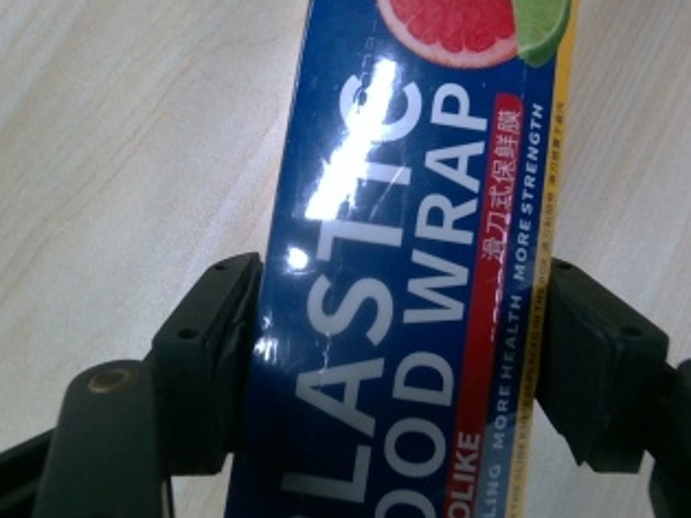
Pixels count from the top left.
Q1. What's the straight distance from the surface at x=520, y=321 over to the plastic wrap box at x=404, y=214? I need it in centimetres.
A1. Approx. 2.5 cm.

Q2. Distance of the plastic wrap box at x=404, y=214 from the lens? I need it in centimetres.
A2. Approx. 7.2 cm.

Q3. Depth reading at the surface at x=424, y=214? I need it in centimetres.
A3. Approx. 7.2 cm.

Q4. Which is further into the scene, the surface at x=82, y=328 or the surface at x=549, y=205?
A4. The surface at x=82, y=328.

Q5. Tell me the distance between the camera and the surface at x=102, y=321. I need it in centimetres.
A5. Approx. 12.5 cm.

